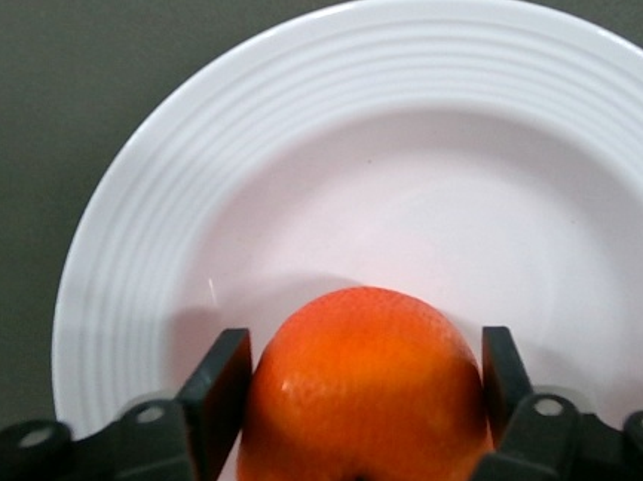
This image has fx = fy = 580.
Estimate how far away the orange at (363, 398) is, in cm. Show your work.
Real span ~ 5.7 cm
Edge pixels: (248, 398), (481, 398)
Span in the image = 481 - 248 = 233 px
Distance = focal length * real span / span in the image = 580 * 5.7 / 233 = 14.2 cm
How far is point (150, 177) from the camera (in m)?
0.16
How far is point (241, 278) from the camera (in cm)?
18.2
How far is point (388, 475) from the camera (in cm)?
12.5
